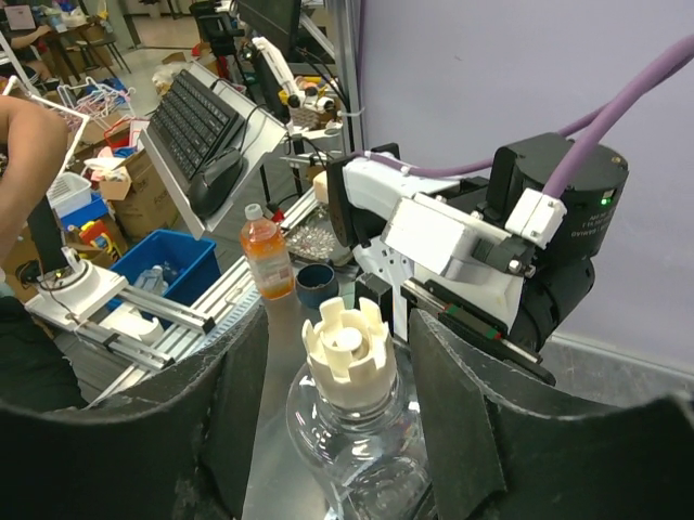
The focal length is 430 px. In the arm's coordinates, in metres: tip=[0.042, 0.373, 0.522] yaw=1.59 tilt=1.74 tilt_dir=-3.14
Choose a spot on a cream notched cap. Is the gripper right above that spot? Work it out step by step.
Cream notched cap: at (347, 348)
Going straight down, the gripper lands at: (340, 324)
Error right in the picture ~ 0.003 m
Error up in the picture ~ -0.011 m
Picture right, in the arm's axes = (cos(yaw), sin(yaw)) = (cos(1.59), sin(1.59)) = (-0.019, 1.000)
Picture up, in the arm's axes = (-sin(yaw), cos(yaw)) = (-1.000, -0.019)
Move = error right * picture right + error up * picture up = 0.003 * (-0.019, 1.000) + (-0.011) * (-1.000, -0.019) = (0.011, 0.003) m
Goal = tip + move = (0.042, 0.373) + (0.011, 0.003) = (0.053, 0.376) m
Distance to move = sqrt(0.011**2 + 0.003**2) = 0.011 m
Lined up (within 0.02 m)? 0.011 < 0.02, so yes
